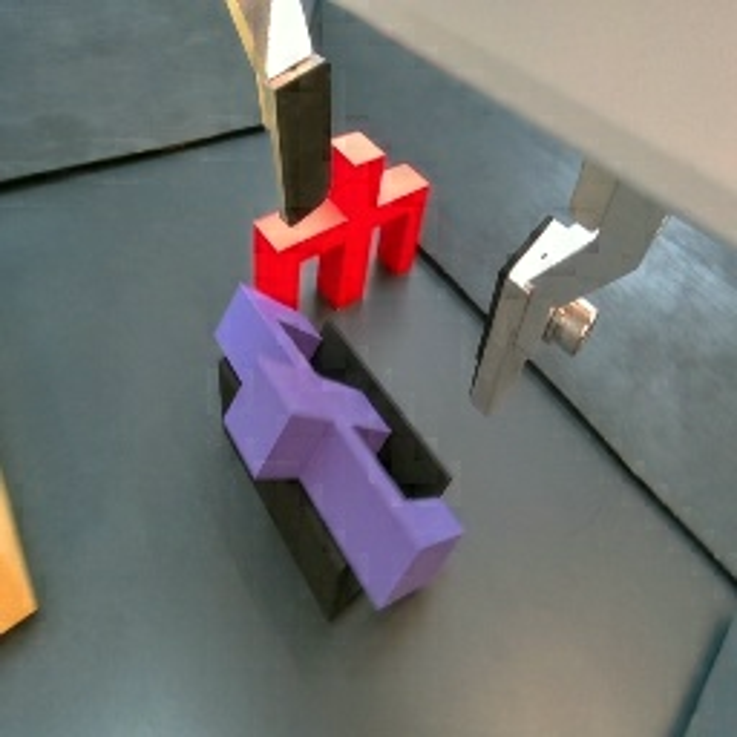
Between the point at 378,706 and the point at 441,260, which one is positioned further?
the point at 441,260

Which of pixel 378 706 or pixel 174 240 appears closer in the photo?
pixel 378 706

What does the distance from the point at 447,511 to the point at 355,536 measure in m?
0.066

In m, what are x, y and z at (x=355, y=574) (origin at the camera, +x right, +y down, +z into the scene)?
(-0.002, 0.077, 0.228)

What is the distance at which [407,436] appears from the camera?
0.910 ft

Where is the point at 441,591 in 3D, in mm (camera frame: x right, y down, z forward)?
(48, 97, 264)

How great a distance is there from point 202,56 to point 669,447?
52.0cm

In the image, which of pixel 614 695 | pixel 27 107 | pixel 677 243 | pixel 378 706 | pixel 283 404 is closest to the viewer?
pixel 283 404

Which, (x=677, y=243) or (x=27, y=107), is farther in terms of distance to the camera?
(x=27, y=107)

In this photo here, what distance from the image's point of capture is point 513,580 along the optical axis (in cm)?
27.6

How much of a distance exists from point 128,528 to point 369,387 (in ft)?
0.510

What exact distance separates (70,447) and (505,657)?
0.896 ft

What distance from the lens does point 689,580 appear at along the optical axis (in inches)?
11.64

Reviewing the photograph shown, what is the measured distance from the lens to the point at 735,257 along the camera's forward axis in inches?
12.67

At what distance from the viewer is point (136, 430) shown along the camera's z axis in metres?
0.289

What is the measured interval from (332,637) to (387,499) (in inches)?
3.02

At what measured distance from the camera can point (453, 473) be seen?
31.1 cm

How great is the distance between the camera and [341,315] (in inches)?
14.97

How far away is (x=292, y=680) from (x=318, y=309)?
0.219 metres

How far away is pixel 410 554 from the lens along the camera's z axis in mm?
198

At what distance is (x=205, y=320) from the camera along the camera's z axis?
0.351m

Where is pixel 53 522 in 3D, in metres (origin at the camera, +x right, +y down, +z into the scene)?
(-0.171, 0.063, 0.248)

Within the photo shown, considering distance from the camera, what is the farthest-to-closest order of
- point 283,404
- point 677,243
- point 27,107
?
1. point 27,107
2. point 677,243
3. point 283,404
